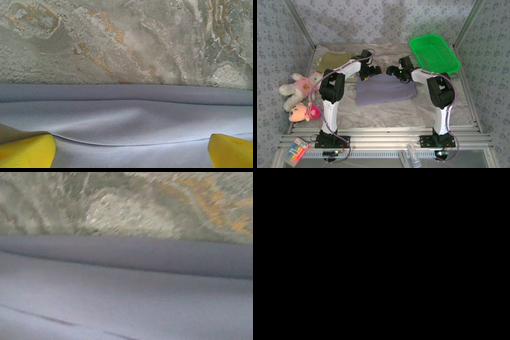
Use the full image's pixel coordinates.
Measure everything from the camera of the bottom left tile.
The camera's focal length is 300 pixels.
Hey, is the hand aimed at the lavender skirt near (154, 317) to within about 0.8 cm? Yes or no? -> No
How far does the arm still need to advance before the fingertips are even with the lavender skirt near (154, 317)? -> ~24 mm
